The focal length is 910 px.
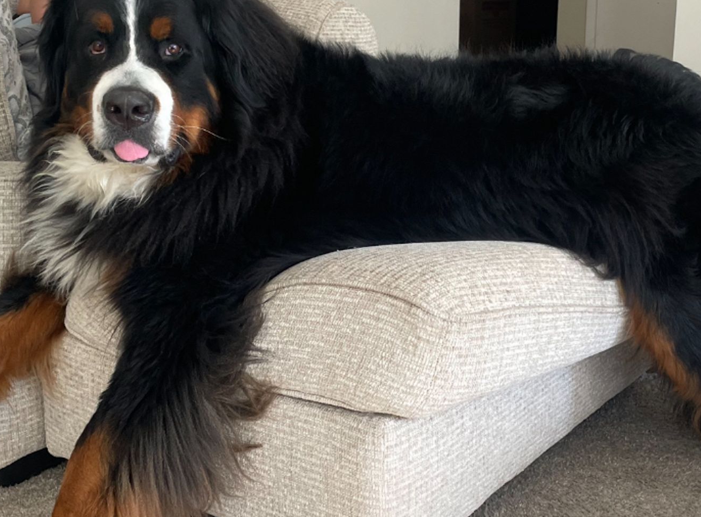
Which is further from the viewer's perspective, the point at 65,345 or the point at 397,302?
the point at 65,345

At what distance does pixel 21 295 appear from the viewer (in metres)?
1.52

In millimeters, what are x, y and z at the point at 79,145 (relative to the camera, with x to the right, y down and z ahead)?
(-428, -177, 1465)

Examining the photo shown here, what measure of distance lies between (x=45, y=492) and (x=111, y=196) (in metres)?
0.56

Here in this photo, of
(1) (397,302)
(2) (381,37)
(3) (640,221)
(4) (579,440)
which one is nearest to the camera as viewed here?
(1) (397,302)

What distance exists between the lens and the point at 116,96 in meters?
1.31

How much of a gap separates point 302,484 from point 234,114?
58 centimetres

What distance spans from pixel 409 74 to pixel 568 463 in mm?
773

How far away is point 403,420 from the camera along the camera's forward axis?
3.89 feet

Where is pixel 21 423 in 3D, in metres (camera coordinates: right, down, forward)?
(-0.56, 0.28, 1.57)

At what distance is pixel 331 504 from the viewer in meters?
1.22

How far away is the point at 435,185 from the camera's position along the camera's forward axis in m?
1.46

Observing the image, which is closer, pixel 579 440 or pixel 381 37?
pixel 579 440

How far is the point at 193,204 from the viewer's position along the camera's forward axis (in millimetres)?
1396

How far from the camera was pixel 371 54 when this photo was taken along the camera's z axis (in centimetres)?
164

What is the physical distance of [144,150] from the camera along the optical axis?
52.8 inches

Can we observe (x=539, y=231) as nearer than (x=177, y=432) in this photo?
No

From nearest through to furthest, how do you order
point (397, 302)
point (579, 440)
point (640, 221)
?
point (397, 302) → point (640, 221) → point (579, 440)

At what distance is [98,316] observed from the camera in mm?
1386

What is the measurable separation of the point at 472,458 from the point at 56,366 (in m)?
0.69

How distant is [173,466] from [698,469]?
0.97 meters

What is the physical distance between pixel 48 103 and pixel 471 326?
2.67 feet

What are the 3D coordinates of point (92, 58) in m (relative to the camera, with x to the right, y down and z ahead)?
(-0.39, -0.30, 1.39)
